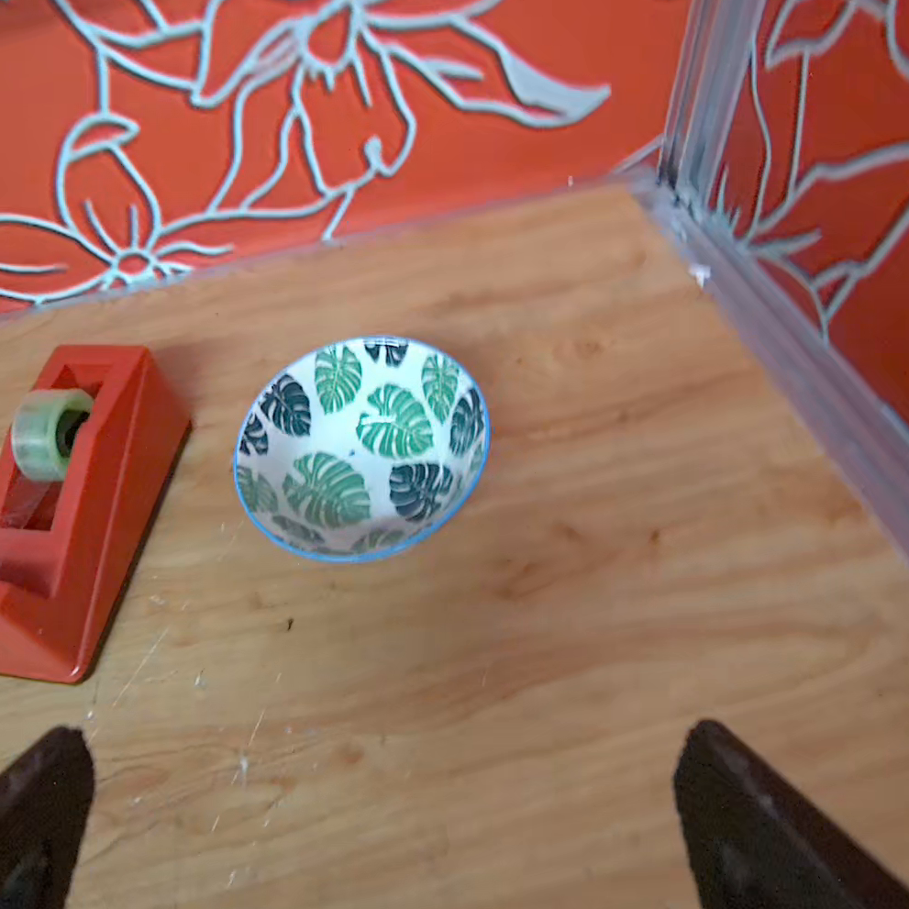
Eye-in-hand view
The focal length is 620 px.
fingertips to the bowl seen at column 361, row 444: 10.0 inches.
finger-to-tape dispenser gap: 10.0 inches.
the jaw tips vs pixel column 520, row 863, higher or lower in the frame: Higher.
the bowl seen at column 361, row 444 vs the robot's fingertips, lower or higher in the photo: Higher.
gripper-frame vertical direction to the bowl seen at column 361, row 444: Down.
